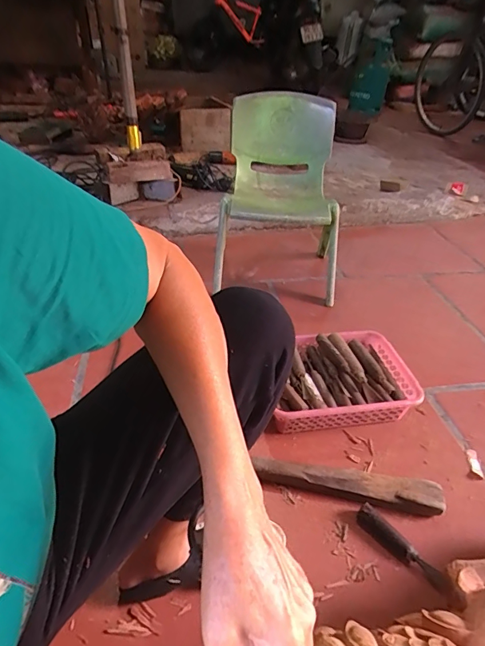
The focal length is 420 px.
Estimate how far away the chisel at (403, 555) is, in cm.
64.6
